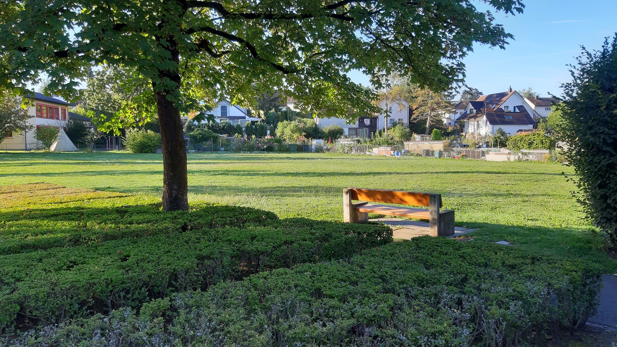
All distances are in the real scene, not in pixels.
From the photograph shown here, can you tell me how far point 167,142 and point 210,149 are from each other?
4271 cm

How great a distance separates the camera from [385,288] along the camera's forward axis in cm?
349

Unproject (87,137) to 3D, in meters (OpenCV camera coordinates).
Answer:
(-24.72, -4.04, 46.41)

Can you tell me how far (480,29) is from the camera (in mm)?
5941

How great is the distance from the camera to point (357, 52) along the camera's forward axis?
24.1ft

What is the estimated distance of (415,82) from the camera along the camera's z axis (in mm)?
7344

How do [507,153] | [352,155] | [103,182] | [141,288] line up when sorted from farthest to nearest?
1. [352,155]
2. [507,153]
3. [103,182]
4. [141,288]

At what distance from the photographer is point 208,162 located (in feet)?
97.8

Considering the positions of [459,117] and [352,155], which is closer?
[352,155]

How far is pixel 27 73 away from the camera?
187 inches

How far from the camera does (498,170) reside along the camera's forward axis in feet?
80.2

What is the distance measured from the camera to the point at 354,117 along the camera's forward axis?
8.66 metres

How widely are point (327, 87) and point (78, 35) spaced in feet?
15.7

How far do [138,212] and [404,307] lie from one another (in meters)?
5.85

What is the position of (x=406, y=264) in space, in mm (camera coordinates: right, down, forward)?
(960, 889, 4059)

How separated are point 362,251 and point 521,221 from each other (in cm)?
612

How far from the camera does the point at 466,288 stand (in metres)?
3.41

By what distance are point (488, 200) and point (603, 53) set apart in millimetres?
7002

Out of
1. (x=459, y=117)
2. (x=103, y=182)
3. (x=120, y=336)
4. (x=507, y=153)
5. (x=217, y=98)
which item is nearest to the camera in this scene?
(x=120, y=336)

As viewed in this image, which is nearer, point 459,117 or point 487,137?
point 487,137

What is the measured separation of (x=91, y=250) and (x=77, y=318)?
51.4 inches

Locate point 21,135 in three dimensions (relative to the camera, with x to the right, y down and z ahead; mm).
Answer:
(-32128, -4201, 46344)

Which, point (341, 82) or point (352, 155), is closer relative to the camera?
point (341, 82)
